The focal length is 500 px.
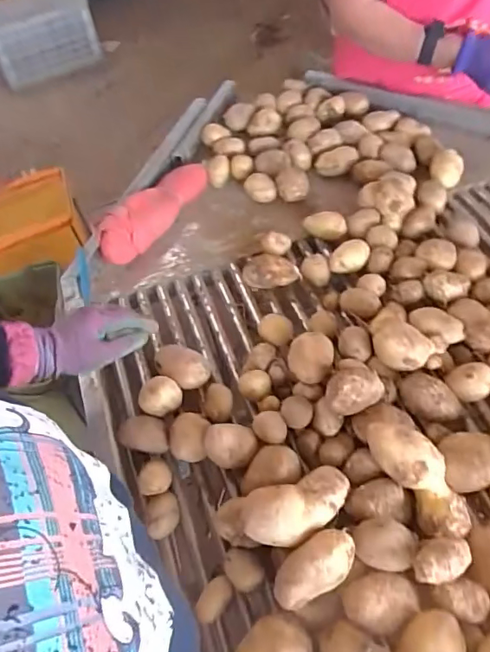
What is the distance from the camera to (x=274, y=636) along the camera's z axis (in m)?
0.513

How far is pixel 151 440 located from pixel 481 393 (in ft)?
1.482

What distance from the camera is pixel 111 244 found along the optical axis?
87.0cm

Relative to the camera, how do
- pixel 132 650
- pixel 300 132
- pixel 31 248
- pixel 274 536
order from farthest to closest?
pixel 31 248 > pixel 300 132 > pixel 274 536 > pixel 132 650

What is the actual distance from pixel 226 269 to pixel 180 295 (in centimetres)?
9.4

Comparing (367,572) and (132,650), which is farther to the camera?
(367,572)

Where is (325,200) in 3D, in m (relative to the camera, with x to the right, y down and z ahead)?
(0.154, -0.242, 0.965)

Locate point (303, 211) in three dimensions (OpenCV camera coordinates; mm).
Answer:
(115, -226, 989)

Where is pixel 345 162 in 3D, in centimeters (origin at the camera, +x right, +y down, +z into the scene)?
(20.3, -33.0, 101.0)

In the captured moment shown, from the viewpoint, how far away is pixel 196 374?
71.4cm

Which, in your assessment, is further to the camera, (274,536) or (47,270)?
(47,270)

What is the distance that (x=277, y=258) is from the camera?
83.1cm

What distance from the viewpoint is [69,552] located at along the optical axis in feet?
0.984

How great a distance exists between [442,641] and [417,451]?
183 millimetres

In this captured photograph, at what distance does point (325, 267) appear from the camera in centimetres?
83.1

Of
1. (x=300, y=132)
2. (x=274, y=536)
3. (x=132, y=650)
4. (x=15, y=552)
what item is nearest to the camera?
(x=15, y=552)

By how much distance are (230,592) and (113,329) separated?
33.8cm

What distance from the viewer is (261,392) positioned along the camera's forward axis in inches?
28.15

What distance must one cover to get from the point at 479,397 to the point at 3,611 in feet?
2.040

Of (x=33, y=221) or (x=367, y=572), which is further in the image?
(x=33, y=221)

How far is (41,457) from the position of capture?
325 mm

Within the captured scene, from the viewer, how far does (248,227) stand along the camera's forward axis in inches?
37.41

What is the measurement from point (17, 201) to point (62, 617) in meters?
1.205
